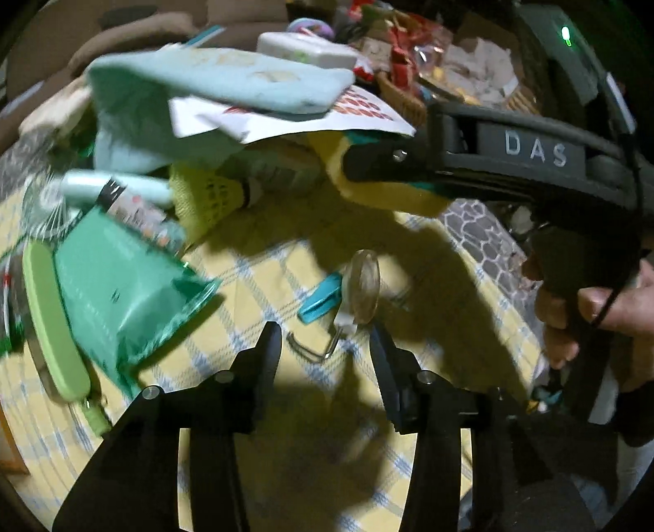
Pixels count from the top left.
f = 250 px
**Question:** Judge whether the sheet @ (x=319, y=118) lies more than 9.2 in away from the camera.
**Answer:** no

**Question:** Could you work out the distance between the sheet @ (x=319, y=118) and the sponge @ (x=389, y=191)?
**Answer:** Going straight from the sheet @ (x=319, y=118) to the sponge @ (x=389, y=191) covers 2.2 in.

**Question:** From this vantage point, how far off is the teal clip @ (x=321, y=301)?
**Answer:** The teal clip @ (x=321, y=301) appears at a camera distance of 6.5 in.

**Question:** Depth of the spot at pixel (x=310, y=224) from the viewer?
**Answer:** The spot at pixel (x=310, y=224) is at a depth of 8.4 in.

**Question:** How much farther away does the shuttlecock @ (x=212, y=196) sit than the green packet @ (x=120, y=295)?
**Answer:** The depth offset of the shuttlecock @ (x=212, y=196) relative to the green packet @ (x=120, y=295) is 2.3 in.

